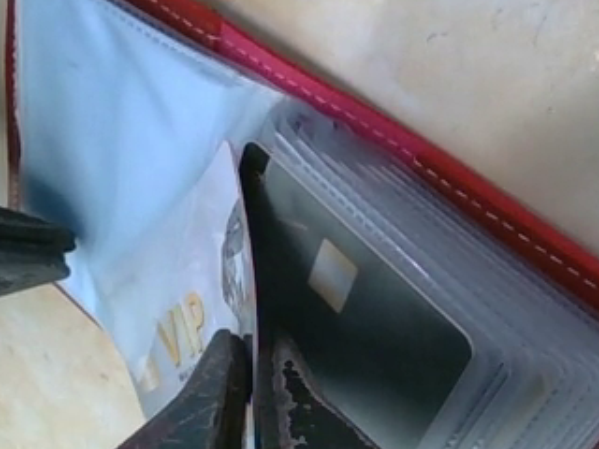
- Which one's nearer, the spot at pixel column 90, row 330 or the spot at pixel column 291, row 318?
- the spot at pixel column 291, row 318
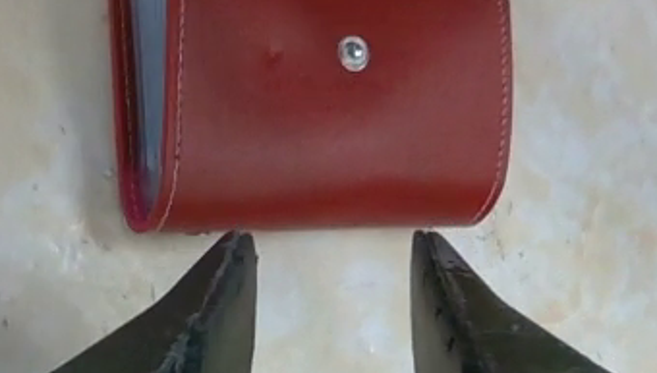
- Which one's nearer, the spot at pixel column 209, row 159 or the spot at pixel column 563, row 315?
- the spot at pixel column 209, row 159
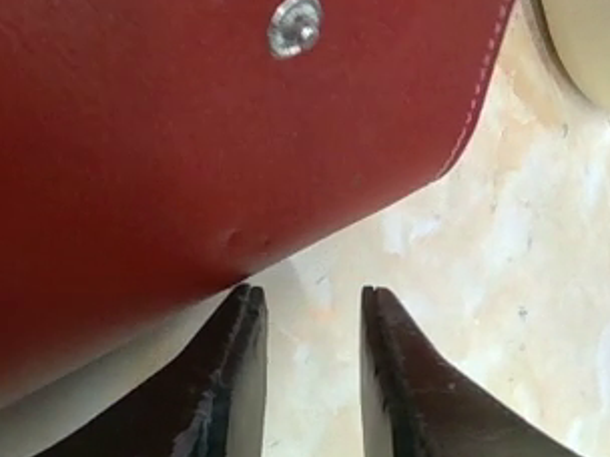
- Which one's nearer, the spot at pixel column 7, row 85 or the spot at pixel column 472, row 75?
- the spot at pixel column 7, row 85
